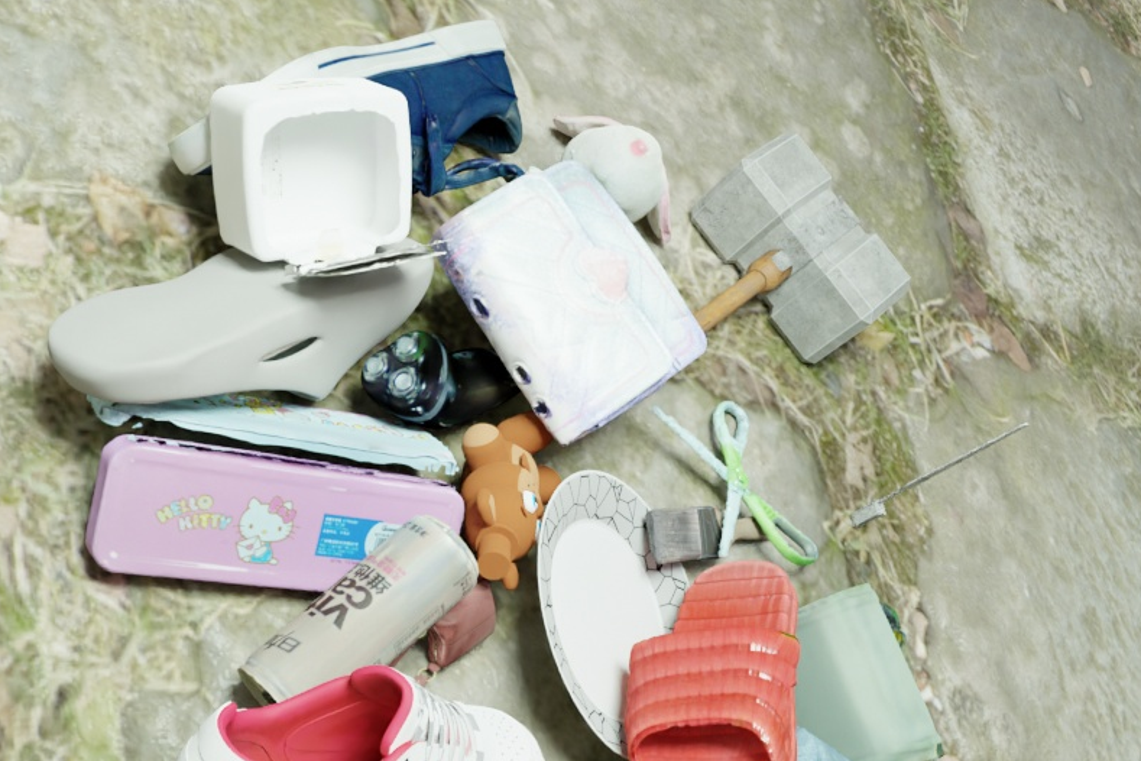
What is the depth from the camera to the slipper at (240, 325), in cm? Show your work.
Edges: (50, 327), (409, 317)
Real size across the view ≈ 21.0 cm
Size in the image = sqrt((409 - 50)^2 + (327 - 317)^2) = 359 px
Focal length ≈ 1330 px
Depth = focal length * real size / size in the image = 1330 * 21.0 / 359 = 77.8 cm
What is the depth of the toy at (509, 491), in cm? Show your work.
Edges: (509, 417), (509, 589)
Real size across the view ≈ 10.6 cm
Size in the image = 589 - 417 = 172 px
Depth = focal length * real size / size in the image = 1330 * 10.6 / 172 = 82.0 cm
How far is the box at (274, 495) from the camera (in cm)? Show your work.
Edges: (95, 483), (461, 516)
Real size across the view ≈ 21.3 cm
Size in the image = sqrt((461 - 95)^2 + (516 - 483)^2) = 367 px
Depth = focal length * real size / size in the image = 1330 * 21.3 / 367 = 77.2 cm
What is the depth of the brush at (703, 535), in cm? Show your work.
Edges: (645, 554), (764, 537)
Real size across the view ≈ 8.4 cm
Size in the image = sqrt((764 - 645)^2 + (554 - 537)^2) = 120 px
Depth = focal length * real size / size in the image = 1330 * 8.4 / 120 = 93.1 cm
